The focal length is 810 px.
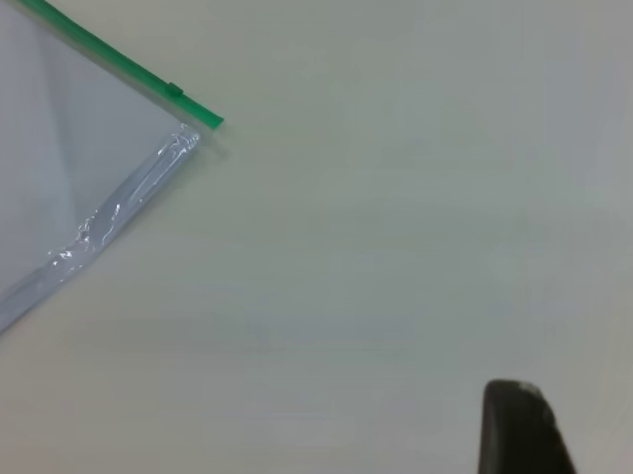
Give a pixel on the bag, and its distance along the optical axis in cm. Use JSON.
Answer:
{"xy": [24, 157], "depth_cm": 57.1}

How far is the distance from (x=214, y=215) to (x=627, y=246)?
0.888 feet

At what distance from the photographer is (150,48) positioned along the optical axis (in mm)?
621

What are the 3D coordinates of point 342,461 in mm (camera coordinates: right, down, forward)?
(15, 129, 467)

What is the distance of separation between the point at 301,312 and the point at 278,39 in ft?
0.759

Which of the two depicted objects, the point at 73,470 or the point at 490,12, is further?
the point at 490,12

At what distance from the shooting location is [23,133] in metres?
0.582

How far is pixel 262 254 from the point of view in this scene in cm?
53.0

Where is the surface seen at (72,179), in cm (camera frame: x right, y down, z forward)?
(-16.8, -4.0, 56.1)

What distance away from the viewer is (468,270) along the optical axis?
0.520m

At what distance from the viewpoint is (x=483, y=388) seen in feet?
1.585

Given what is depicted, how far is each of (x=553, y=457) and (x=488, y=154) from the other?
478mm

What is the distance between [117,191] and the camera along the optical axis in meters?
0.555

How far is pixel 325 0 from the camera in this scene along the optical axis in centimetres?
64.2

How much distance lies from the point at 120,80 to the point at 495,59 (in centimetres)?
28.1

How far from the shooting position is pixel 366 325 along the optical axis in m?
0.506

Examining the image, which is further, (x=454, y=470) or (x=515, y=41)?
(x=515, y=41)
